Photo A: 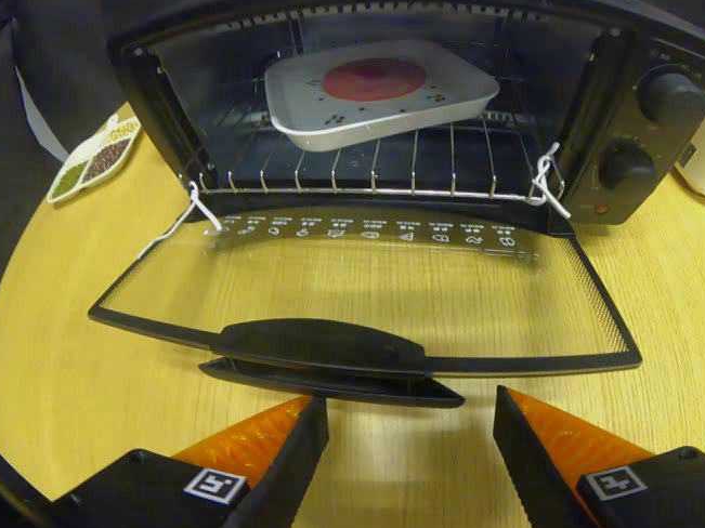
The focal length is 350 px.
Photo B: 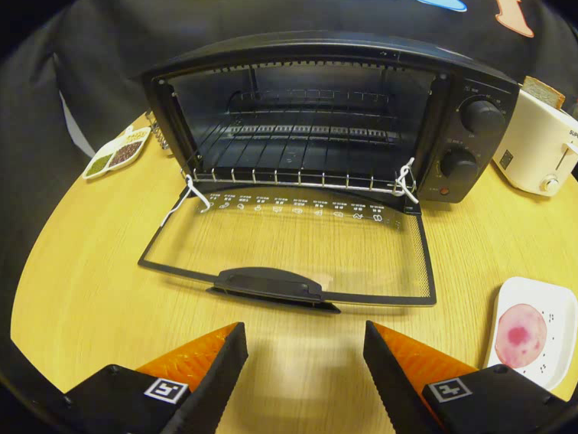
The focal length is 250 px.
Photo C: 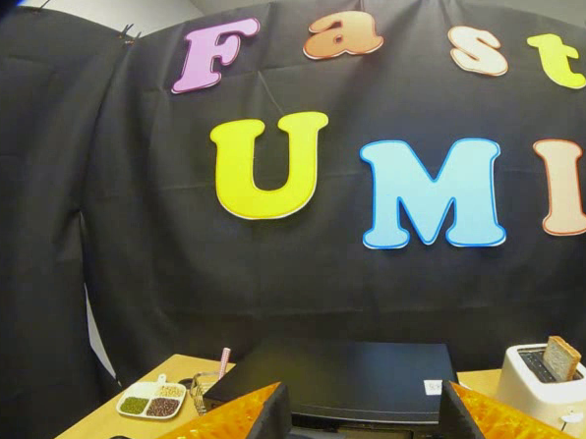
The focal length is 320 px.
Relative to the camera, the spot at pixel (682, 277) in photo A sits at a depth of 180mm.
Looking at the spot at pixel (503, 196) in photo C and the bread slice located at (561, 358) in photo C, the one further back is the spot at pixel (503, 196) in photo C.
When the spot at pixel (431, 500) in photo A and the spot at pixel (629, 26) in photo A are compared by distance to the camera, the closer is the spot at pixel (629, 26) in photo A.
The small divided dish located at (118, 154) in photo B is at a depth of 369mm.
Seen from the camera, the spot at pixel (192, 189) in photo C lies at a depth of 839mm.
